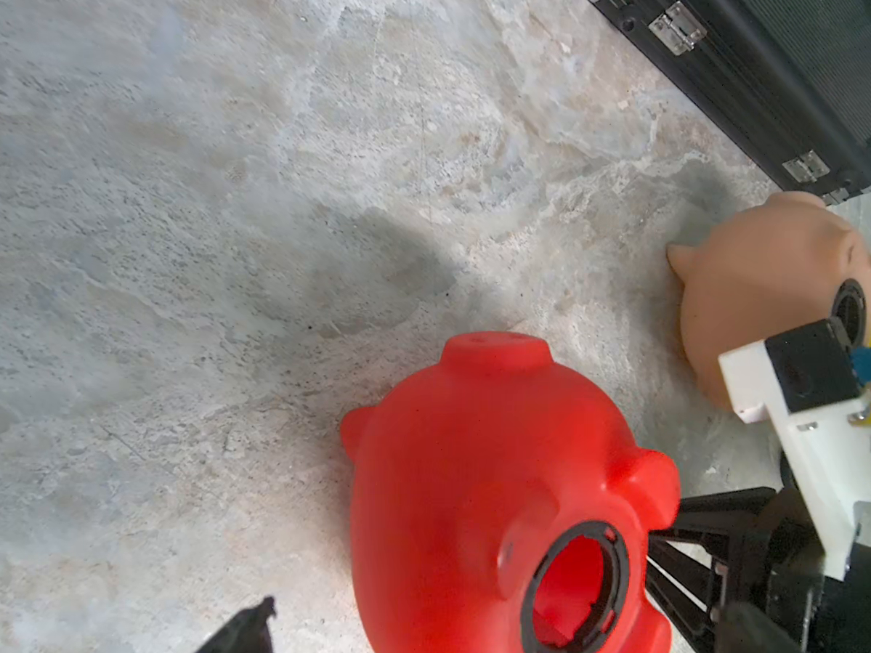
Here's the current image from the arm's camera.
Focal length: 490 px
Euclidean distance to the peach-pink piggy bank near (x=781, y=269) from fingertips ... 250 mm
